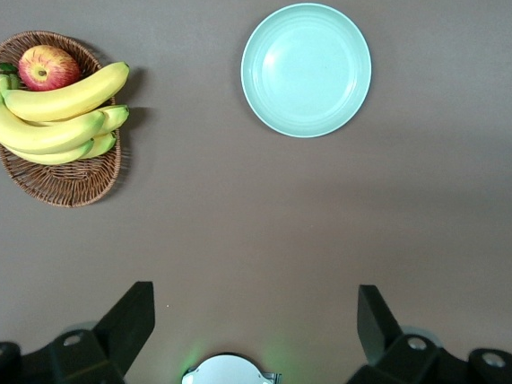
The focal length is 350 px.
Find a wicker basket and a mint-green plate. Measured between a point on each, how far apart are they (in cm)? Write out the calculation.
Wicker basket: pixel (74, 184), depth ≈ 59.7 cm
Mint-green plate: pixel (306, 63), depth ≈ 54.6 cm
Difference in the image plane ≈ 44.0 cm
Depth difference = 59.7 − 54.6 = 5.1 cm
Total distance = √(difference in the image plane² + depth difference²) = √(44.0² + 5.1²) = 44.3 cm
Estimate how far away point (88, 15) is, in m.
0.537
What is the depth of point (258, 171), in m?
0.599
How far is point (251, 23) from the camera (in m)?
0.536
